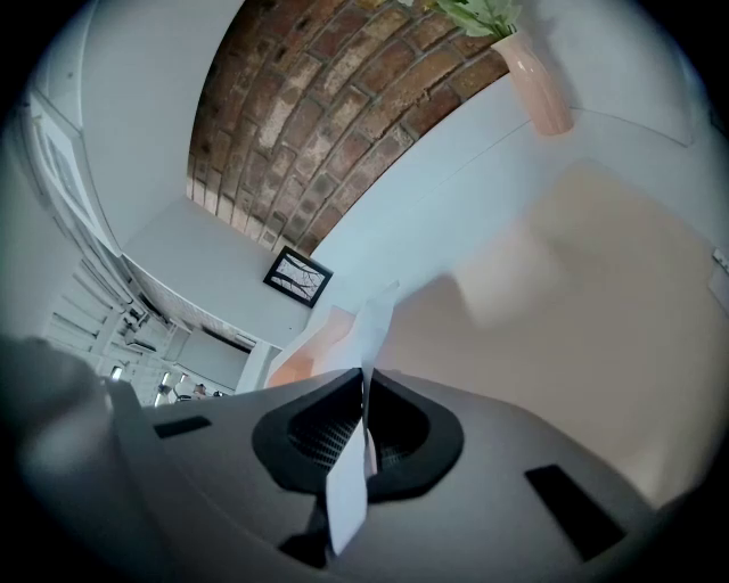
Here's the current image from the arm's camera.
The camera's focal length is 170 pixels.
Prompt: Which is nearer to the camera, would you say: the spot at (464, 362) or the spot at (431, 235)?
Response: spot at (464, 362)

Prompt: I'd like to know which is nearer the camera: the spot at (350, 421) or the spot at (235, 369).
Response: spot at (350, 421)

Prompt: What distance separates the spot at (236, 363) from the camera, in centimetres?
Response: 170.6

